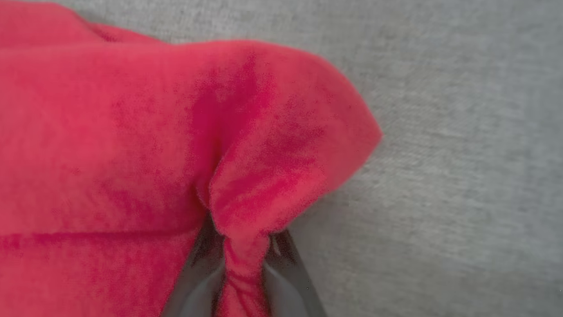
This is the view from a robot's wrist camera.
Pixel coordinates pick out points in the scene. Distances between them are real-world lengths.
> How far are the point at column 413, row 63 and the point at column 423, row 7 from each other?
Just about 1.6 cm.
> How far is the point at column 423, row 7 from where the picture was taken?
9.4 cm from the camera.
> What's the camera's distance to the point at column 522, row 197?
Maybe 9.0 cm.
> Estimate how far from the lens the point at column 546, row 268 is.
8.9 cm from the camera.
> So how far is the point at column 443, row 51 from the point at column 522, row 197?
Estimated: 4.3 cm.
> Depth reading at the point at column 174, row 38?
Around 9.5 cm.
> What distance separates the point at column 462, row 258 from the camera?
It's roughly 8.9 cm from the lens.
